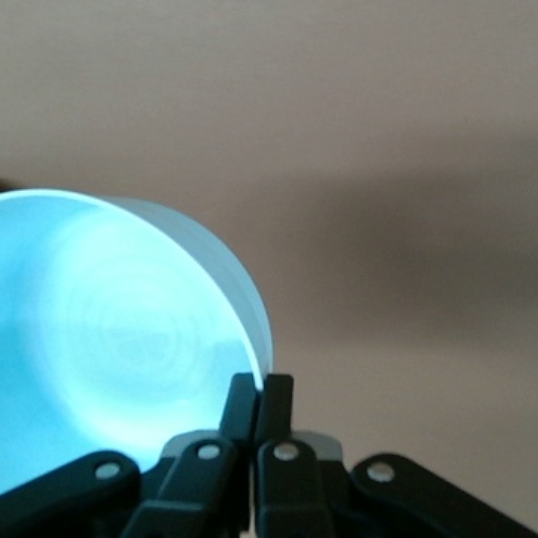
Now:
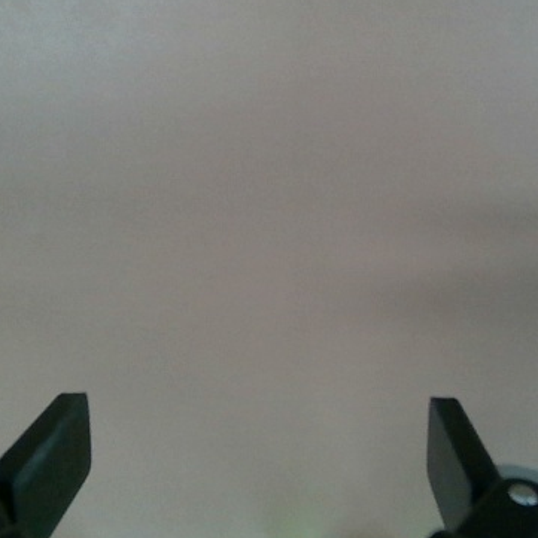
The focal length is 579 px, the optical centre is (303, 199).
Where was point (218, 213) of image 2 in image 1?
[509, 317]
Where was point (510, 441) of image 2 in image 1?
out of view
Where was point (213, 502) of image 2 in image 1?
out of view
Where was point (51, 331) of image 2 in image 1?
hidden
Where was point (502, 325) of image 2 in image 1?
out of view
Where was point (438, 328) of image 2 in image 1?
out of view
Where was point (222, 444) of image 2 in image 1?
out of view
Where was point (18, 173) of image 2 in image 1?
hidden
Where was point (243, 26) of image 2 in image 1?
out of view
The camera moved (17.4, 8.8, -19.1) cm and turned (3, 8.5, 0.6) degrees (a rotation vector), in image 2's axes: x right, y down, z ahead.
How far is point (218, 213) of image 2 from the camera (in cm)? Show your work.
Same point in image 1: (509, 317)
Lens distortion: small
Without the rotation = (509, 317) rotated by (-3, -8.5, -0.6) degrees = (420, 342)
Parallax in x = 420 - 218 = 202 px
Pixels from centre = 420 - 303 = 117 px
Depth = (focal length * move right - pixels from centre * move ahead) / parallax = (579 * 17.4 - 117 * (-19.1)) / 202 = (10074.6 - (-2234.7)) / 202 = 12309.3 / 202 = 60.9 cm
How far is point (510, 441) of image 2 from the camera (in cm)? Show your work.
Same point in image 1: out of view, so can't triangulate
Depth by eye ≈ 65.8 cm
